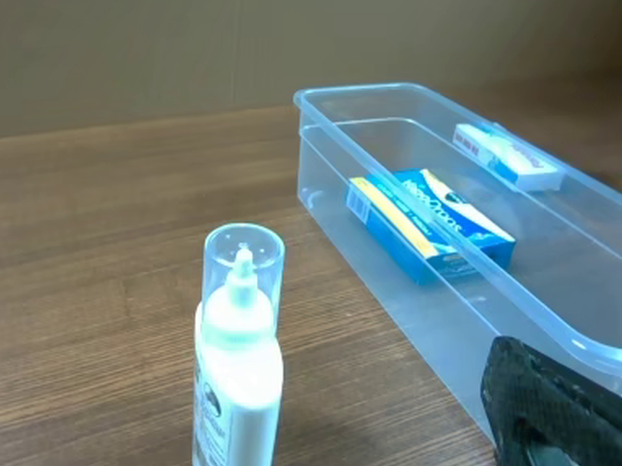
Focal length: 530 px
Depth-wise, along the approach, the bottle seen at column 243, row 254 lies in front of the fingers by 9 centimetres.
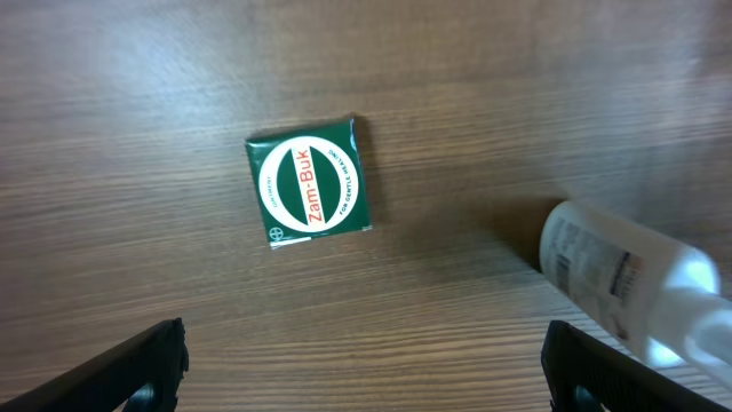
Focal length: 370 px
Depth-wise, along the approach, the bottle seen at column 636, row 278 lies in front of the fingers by 7 centimetres.
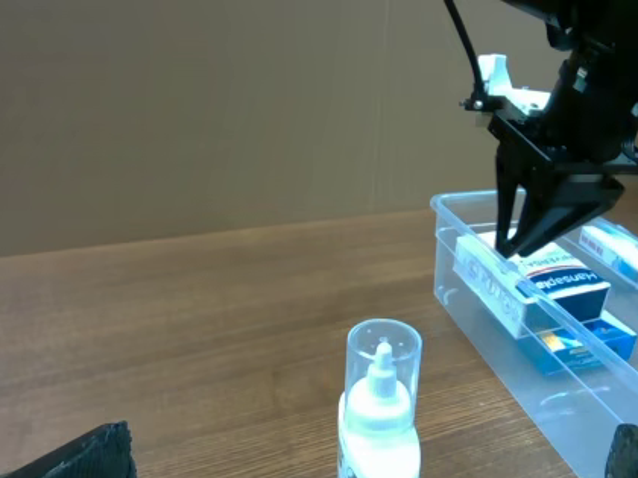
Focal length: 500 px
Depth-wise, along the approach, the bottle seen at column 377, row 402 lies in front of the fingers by 7 centimetres.
